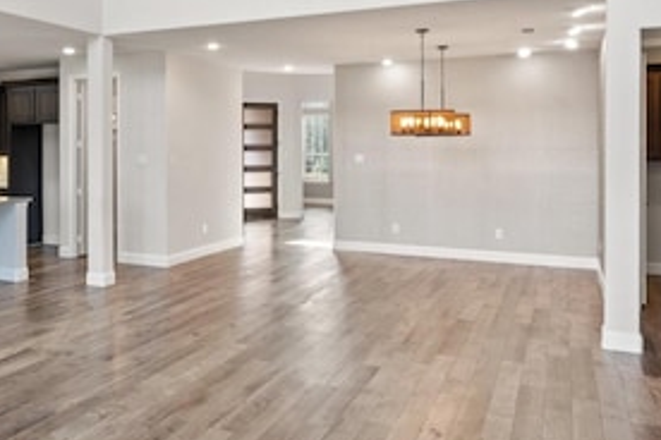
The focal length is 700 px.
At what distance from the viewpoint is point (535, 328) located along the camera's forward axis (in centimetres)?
605

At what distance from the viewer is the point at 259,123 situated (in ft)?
43.3

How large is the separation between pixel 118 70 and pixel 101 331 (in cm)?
413

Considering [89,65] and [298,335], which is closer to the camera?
[298,335]

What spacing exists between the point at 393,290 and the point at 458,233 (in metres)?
2.37

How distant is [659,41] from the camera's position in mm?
5989

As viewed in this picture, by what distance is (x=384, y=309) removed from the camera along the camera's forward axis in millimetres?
6423

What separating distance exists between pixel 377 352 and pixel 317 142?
11.0 meters

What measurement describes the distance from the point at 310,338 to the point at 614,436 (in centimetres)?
206

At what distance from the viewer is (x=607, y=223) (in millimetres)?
5727

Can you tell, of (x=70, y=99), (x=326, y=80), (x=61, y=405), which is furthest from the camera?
(x=326, y=80)

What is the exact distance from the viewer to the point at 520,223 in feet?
29.9

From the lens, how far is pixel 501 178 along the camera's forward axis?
911 cm

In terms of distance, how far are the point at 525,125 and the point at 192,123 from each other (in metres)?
3.98

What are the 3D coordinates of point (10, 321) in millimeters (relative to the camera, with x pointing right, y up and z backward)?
(-2554, -830, -5310)

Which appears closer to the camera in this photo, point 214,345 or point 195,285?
point 214,345

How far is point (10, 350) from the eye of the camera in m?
4.59

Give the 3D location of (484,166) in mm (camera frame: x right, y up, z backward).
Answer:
(1781, 702, -9161)

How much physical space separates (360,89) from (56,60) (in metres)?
4.13

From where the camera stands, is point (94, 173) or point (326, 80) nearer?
point (94, 173)

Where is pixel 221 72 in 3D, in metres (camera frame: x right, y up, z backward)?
(-1.52, 2.04, -9.47)

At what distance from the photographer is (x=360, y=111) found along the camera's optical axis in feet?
31.4

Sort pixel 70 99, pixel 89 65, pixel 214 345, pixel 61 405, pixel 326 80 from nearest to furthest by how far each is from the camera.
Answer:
pixel 61 405, pixel 214 345, pixel 89 65, pixel 70 99, pixel 326 80
